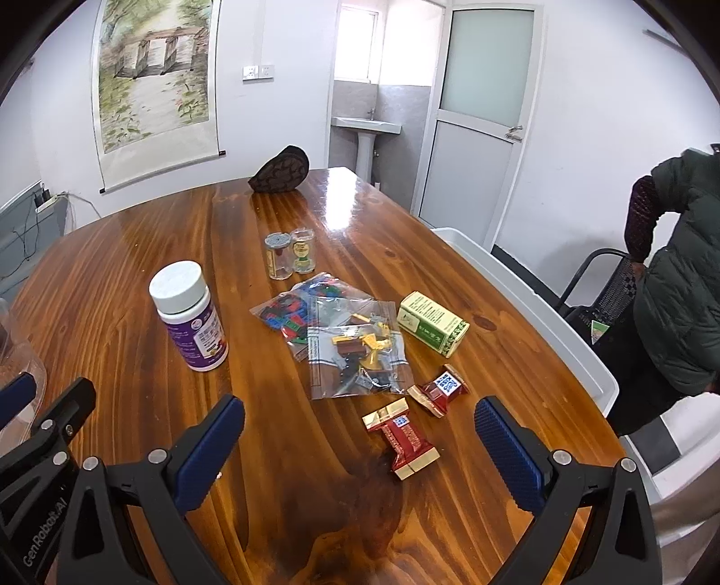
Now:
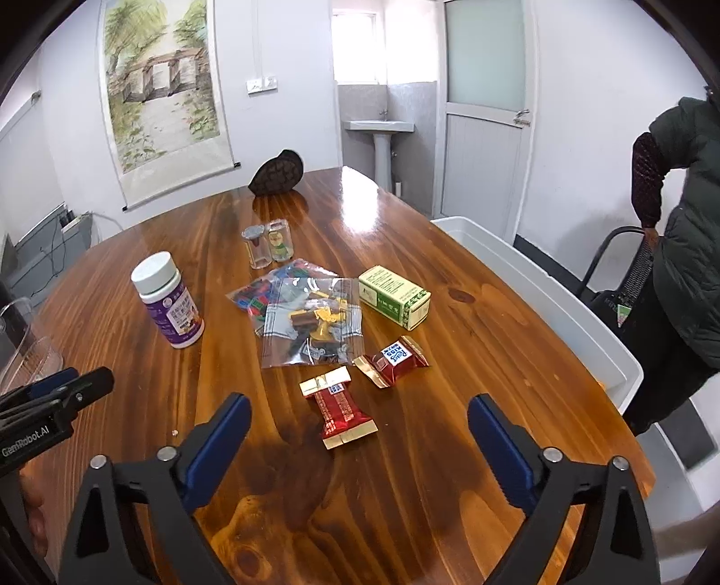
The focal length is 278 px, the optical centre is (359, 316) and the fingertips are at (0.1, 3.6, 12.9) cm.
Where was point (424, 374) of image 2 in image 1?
[465, 400]
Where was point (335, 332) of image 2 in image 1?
[384, 360]
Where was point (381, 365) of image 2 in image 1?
[434, 395]
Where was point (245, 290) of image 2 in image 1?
[272, 306]
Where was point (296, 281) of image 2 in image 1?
[329, 300]
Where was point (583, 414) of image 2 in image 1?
[586, 430]
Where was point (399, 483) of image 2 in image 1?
[460, 500]
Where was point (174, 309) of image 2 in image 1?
[203, 331]
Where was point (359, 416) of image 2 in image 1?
[425, 446]
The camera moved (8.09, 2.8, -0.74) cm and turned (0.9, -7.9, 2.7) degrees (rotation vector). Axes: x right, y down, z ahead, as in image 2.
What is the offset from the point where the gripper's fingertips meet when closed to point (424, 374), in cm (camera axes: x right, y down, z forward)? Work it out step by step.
Same point in image 1: (465, 400)
Lens distortion: too large to triangulate
Estimated depth ≈ 22.9 cm
Right of the camera ≈ 5.5 cm
Down from the camera ≈ 5.0 cm
From the fingertips = (right, down, depth) - fingertips = (5.5, 5.0, 22.9) - (0.1, 3.6, 12.9) = (5.4, 1.4, 10.0) cm
Would the fingertips close on that exact spot? no
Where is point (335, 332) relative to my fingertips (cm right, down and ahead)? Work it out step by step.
Same point in image 1: (384, 360)
Lens distortion: small
Corrected for the turn = (384, 360) rotated by (-0.9, 7.9, -2.7) degrees = (426, 363)
Disparity in x = 426 - 335 = 91 px
Pixels from centre = 426 - 359 = 67 px
Depth = (focal length * move right - pixels from centre * move ahead) / disparity = (278 * 8.09 - 67 * (-0.74)) / 91 = (2249.02 - (-49.58)) / 91 = 2298.6 / 91 = 25.3 cm
Right of the camera = (x - centre x) * depth / focal length = (335 - 359) * 25.3 / 278 = -2.2 cm
Down from the camera = (y - centre y) * depth / focal length = (332 - 316) * 25.3 / 278 = 1.5 cm
From the fingertips = (right, down, depth) - fingertips = (-2.2, 1.5, 25.3) - (0.1, 3.6, 12.9) = (-2.3, -2.1, 12.4) cm
Would the fingertips close on that exact spot? no
